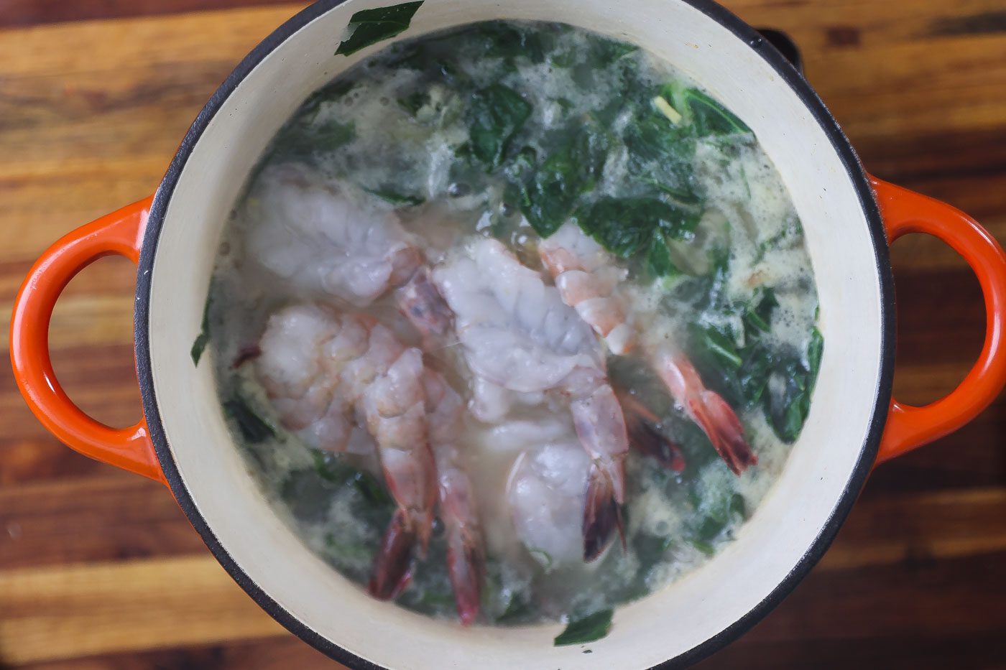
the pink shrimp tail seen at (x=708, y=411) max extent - 5 centimetres.
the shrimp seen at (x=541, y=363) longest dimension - 12 centimetres.
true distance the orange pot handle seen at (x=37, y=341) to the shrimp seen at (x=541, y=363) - 17 centimetres.
